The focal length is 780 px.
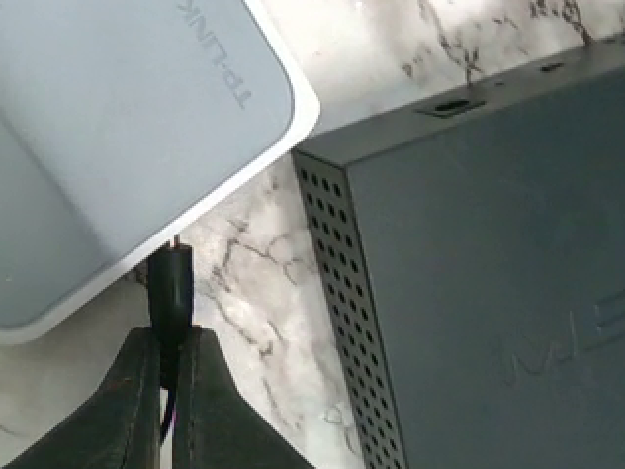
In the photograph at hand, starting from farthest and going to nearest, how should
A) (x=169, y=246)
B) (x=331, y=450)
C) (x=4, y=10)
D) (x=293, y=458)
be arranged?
(x=331, y=450), (x=169, y=246), (x=4, y=10), (x=293, y=458)

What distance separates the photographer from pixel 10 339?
0.121 meters

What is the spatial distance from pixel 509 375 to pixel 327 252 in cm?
4.3

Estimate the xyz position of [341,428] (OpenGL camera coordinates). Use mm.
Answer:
(6, -44, -177)

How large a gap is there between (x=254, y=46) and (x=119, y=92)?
0.022 m

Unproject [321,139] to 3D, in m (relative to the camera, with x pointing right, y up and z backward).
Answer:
(0.001, 0.018, -0.152)

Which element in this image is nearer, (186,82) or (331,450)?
(186,82)

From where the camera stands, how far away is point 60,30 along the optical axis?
0.111m

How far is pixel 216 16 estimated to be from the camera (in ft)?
0.390

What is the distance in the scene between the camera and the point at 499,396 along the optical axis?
0.521 ft

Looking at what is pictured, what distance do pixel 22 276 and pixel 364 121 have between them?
0.074 metres

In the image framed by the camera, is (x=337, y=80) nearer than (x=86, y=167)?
No

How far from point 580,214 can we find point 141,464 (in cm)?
10.3

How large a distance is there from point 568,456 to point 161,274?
0.097 meters

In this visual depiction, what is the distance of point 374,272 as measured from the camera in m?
0.140

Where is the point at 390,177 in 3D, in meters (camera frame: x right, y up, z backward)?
(0.013, 0.010, -0.137)

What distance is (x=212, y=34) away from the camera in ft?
0.391

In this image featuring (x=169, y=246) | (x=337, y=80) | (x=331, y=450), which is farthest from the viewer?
(x=331, y=450)

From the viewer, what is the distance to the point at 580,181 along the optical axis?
0.503 ft

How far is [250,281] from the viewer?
0.159m

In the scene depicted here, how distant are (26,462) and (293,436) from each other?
0.097 meters

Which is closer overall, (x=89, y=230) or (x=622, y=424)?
(x=89, y=230)

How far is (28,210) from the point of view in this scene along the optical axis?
0.116 metres
